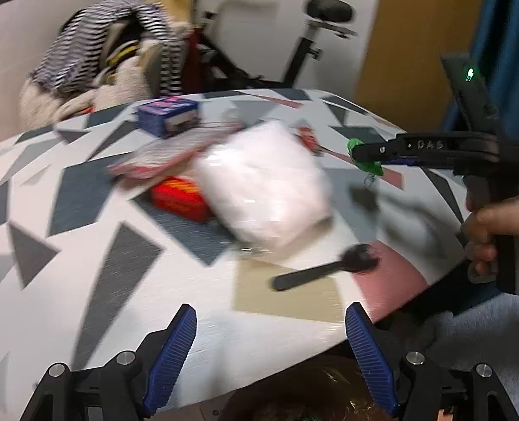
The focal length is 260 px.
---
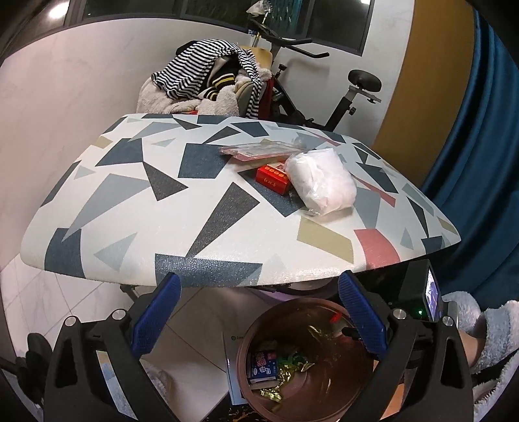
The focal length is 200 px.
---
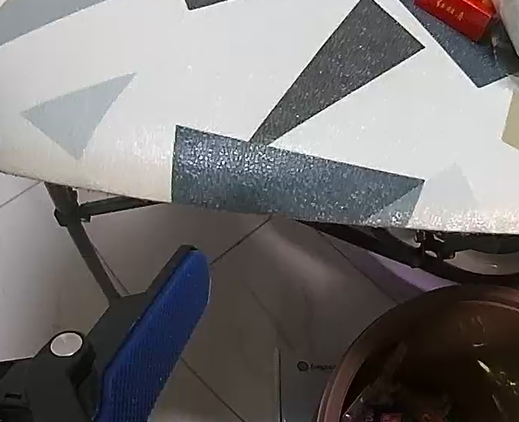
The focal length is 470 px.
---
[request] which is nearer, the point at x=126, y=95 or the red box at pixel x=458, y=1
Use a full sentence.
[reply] Of the point at x=126, y=95 and the red box at pixel x=458, y=1, nearest the camera position is the point at x=126, y=95.
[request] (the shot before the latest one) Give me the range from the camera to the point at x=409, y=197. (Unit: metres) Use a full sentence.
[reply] The camera sees the point at x=409, y=197 at a depth of 0.438 m.
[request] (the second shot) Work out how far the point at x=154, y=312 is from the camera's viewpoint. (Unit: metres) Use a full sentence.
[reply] The distance between the lens and the point at x=154, y=312 is 0.075 m.
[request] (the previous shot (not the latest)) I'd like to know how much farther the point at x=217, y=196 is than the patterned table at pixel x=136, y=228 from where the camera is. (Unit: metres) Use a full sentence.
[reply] Behind the patterned table at pixel x=136, y=228, at a greater camera distance, sits the point at x=217, y=196, by 0.071 m.
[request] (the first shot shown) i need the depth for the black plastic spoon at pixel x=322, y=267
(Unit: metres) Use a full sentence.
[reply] From where the picture was taken, the black plastic spoon at pixel x=322, y=267 is about 0.209 m away.
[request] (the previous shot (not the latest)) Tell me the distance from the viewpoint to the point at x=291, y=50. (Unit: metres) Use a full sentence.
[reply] The point at x=291, y=50 lies at roughly 1.127 m from the camera.
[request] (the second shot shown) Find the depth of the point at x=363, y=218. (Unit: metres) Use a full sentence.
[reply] The point at x=363, y=218 has a depth from the camera of 0.317 m.
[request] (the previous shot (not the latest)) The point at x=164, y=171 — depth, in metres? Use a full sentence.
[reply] Along the camera's viewing axis, the point at x=164, y=171 is 0.315 m out.
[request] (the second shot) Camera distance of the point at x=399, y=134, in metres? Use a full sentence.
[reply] Relative to the camera, the point at x=399, y=134 sits at a depth of 0.634 m.
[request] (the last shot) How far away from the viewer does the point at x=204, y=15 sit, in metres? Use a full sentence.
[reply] Judging by eye, the point at x=204, y=15 is 0.264 m from the camera.
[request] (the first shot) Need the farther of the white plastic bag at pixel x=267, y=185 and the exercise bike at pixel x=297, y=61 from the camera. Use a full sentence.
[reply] Looking at the white plastic bag at pixel x=267, y=185 and the exercise bike at pixel x=297, y=61, the one further back is the exercise bike.
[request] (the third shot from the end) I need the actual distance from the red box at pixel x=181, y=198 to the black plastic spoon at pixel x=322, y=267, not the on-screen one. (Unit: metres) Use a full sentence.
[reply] distance from the red box at pixel x=181, y=198 to the black plastic spoon at pixel x=322, y=267 is roughly 0.139 m
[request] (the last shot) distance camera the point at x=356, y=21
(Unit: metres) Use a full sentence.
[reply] The photo places the point at x=356, y=21 at a depth of 0.278 m.
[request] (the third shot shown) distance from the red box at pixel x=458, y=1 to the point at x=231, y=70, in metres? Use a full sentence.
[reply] As the crow flies, the red box at pixel x=458, y=1 to the point at x=231, y=70 is 0.166 m.
